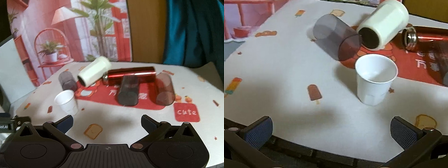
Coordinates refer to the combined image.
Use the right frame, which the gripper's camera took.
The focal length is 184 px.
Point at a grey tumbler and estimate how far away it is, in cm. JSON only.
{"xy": [336, 40], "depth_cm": 35.6}
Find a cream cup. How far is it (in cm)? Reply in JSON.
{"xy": [383, 23], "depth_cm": 37.7}
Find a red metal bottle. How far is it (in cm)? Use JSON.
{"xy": [439, 36], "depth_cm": 38.1}
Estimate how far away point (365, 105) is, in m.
0.309
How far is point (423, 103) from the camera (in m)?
0.309
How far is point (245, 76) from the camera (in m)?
0.352
